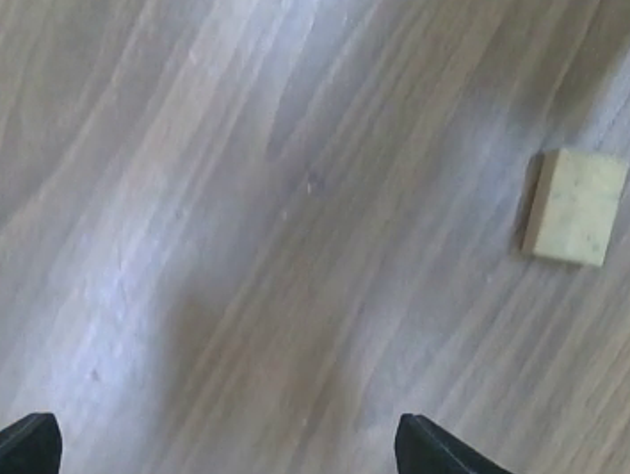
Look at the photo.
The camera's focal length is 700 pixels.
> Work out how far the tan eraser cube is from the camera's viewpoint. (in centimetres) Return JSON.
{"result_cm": 21}
